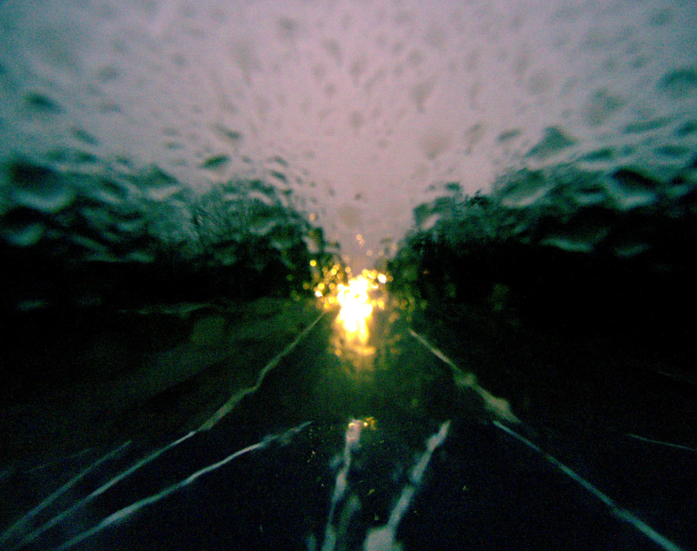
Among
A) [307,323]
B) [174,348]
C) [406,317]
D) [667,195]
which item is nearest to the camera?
[174,348]

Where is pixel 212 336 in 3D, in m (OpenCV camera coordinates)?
(-4.74, 2.12, 9.60)

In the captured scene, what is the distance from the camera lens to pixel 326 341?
7.92m

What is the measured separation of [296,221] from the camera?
137 ft

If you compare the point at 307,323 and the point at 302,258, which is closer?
the point at 307,323

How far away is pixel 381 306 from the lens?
1767cm

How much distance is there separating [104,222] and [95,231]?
1.99m

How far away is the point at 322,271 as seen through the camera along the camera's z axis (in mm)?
74000

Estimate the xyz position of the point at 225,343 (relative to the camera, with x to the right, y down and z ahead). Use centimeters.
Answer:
(-384, 213, 858)

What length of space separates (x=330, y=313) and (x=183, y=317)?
8317 mm

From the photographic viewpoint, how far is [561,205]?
78.1 feet

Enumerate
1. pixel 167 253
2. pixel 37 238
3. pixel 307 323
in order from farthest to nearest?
1. pixel 167 253
2. pixel 37 238
3. pixel 307 323

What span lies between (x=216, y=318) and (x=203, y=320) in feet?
2.19

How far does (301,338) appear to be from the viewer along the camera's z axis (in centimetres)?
843

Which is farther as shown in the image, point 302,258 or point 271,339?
point 302,258

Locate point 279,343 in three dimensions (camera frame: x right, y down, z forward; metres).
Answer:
(-2.02, 2.01, 8.06)

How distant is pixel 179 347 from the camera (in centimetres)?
798

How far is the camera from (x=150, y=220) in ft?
130

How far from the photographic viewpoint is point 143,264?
35705 mm

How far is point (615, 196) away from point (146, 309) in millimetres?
41669

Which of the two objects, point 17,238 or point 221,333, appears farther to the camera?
point 17,238

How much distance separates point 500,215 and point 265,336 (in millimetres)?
30240

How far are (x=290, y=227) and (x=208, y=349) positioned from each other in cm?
4479
